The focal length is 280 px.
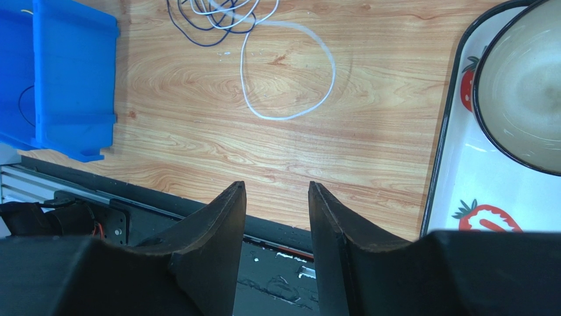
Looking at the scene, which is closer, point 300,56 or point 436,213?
point 436,213

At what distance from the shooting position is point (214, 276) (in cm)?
7.8

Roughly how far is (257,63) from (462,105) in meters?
0.229

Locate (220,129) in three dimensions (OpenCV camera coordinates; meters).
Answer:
(-0.077, -0.037, 0.388)

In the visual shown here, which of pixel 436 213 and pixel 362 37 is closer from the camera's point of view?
pixel 436 213

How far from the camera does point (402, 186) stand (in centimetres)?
30.4

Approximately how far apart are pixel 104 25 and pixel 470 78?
48.3cm

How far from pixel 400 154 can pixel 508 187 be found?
99 mm

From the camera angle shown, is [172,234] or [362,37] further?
[362,37]

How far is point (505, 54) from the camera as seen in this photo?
0.219m

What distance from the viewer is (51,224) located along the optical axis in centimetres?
44.1

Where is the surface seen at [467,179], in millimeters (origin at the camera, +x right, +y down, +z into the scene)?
(187, 22, 274)

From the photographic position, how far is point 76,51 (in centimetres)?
39.2

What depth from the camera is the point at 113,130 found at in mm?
475

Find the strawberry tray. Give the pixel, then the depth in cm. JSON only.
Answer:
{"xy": [454, 197], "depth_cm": 28.0}

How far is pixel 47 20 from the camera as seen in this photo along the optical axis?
351 mm

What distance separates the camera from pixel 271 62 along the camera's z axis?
34.7cm

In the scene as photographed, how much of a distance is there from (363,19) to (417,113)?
4.55 inches
